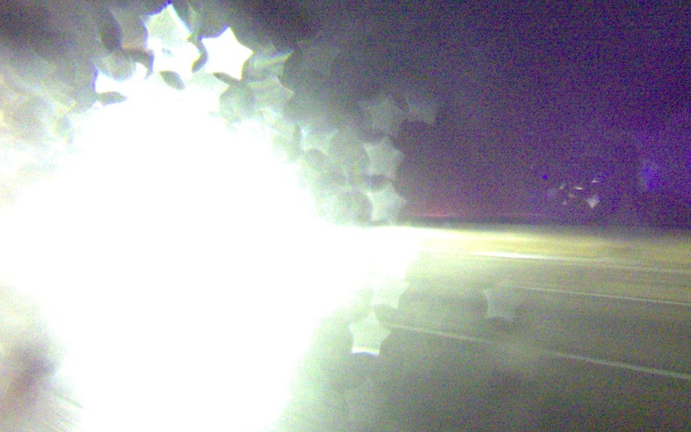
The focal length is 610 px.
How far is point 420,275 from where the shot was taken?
12.5 m

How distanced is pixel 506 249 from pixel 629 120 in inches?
1689

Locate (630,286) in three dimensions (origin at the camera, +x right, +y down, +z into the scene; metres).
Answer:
(4.90, 1.18, 9.99)

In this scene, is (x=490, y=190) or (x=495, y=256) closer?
(x=495, y=256)

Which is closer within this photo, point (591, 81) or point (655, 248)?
point (655, 248)

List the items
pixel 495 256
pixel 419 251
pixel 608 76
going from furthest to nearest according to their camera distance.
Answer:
pixel 608 76
pixel 419 251
pixel 495 256

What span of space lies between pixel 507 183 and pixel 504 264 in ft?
145

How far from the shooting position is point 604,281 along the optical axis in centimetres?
1070

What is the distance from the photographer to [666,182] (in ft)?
161

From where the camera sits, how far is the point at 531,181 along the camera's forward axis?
5798 cm

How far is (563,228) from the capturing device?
14.9 m

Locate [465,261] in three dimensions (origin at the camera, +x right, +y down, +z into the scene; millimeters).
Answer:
(3045, 1107, 14945)

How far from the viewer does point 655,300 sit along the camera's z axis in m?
8.64

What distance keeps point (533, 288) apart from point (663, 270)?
414 centimetres

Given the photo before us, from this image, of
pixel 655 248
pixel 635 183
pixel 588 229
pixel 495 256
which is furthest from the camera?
pixel 635 183

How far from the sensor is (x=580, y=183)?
5391cm

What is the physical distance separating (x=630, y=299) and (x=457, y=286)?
298 cm

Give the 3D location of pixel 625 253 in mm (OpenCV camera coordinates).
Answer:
(6573, 856, 13595)

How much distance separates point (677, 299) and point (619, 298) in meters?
0.88

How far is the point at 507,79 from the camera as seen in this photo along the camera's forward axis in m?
57.0

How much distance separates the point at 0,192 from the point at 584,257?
7203 centimetres

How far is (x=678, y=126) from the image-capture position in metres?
46.1

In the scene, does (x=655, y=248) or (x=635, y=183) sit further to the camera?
(x=635, y=183)
